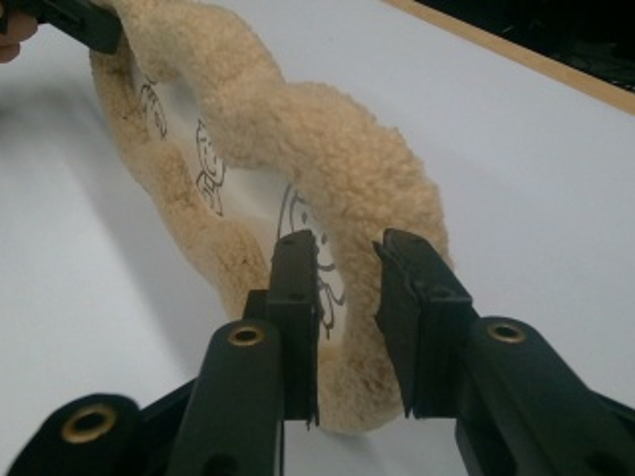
Q1. What's farther from the viewpoint: pixel (606, 350) or pixel (491, 340)?
A1. Pixel (606, 350).

Q2. Can you tell me which is farther away, pixel (161, 449) or pixel (34, 425)?
A2. Pixel (34, 425).

Q3. Depth of pixel (44, 248) from the viewer (inches)?
A3. 9.9 inches.

Q4. How much distance separates the camera from pixel (76, 116) (inches)?
A4. 13.4 inches.

